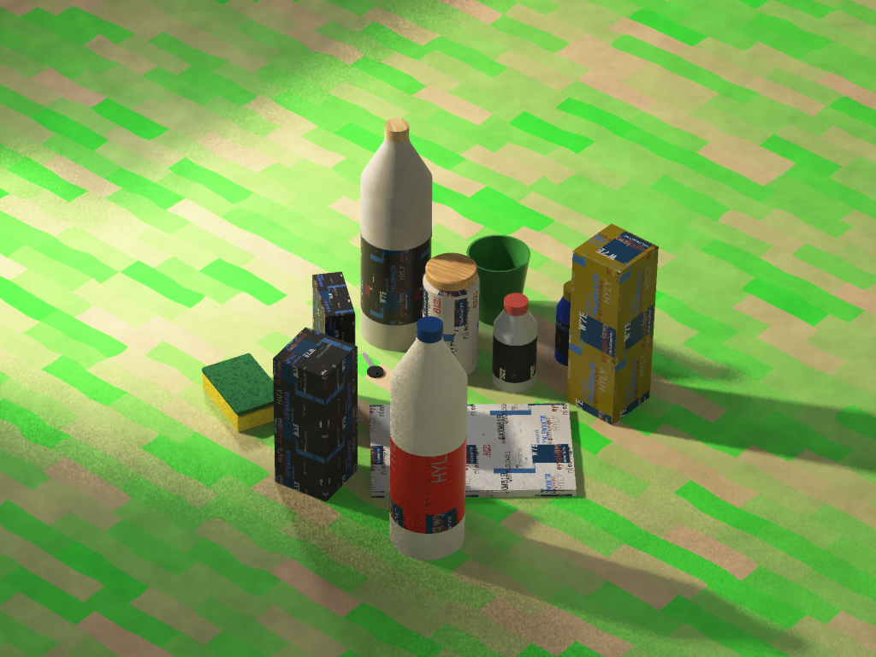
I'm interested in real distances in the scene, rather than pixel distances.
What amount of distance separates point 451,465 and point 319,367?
0.649 feet

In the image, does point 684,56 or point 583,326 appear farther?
point 684,56

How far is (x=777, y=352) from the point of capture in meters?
4.66

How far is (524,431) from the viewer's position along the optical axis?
4.51 meters

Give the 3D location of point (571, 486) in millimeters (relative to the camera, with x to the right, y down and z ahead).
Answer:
(158, 188, 4427)

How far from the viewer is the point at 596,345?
14.715 feet

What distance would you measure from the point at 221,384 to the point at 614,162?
73.3 centimetres

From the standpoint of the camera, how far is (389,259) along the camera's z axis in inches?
179.76

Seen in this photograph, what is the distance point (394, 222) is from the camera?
14.869 feet

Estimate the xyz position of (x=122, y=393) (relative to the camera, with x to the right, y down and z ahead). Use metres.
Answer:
(-0.388, 0.080, 4.576)

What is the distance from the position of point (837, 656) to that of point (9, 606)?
3.101 ft

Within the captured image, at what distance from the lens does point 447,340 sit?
456.2 centimetres

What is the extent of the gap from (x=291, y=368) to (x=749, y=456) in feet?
1.92

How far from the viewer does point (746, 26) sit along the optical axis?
207.23 inches

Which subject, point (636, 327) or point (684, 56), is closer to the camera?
point (636, 327)

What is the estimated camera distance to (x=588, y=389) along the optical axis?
4.53 metres

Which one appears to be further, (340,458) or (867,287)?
(867,287)

